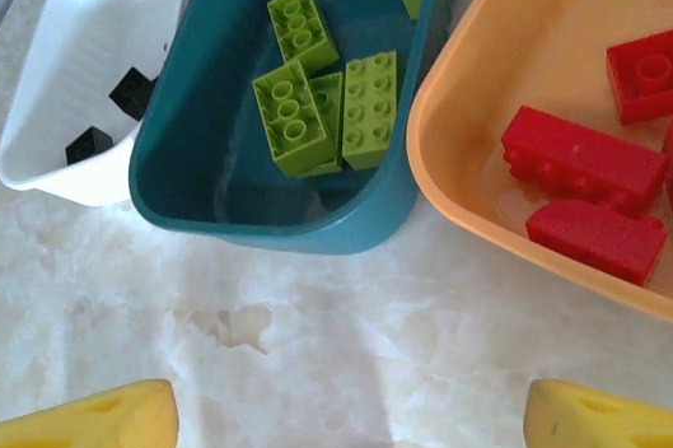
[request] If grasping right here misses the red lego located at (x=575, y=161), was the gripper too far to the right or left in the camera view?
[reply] left
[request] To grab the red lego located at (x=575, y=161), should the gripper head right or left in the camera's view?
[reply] right
